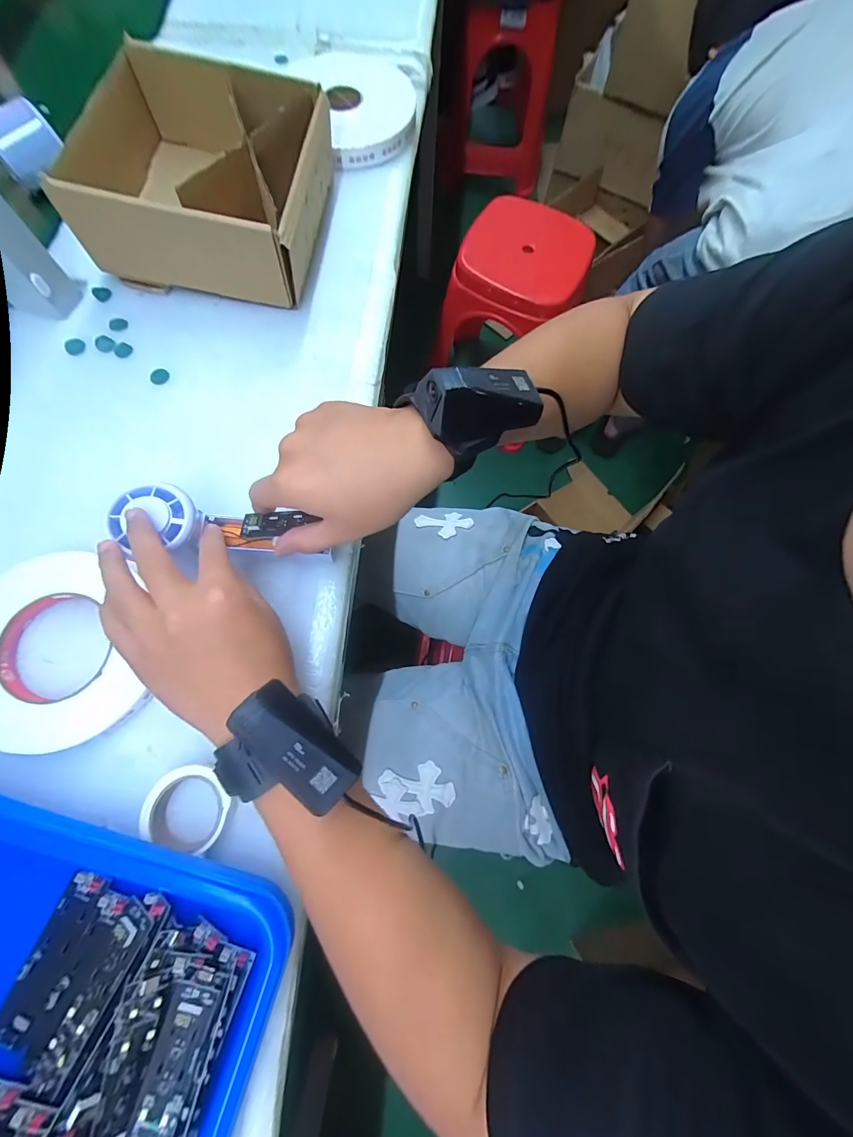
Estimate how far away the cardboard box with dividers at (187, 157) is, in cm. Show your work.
Opposite edges: (47, 171), (317, 237)
Physical size ≈ 26.3 cm
Size in the image = √((317 - 47)² + (237 - 171)²) = 278 px
Focal length ≈ 410 px
Distance = focal length · physical size / size in the image = 410 · 26.3 / 278 = 38.8 cm
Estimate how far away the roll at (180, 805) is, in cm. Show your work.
Opposite edges: (199, 764), (172, 850)
Physical size ≈ 6.1 cm
Size in the image = √((199 - 172)² + (850 - 764)²) = 90 px
Distance = focal length · physical size / size in the image = 410 · 6.1 / 90 = 27.8 cm
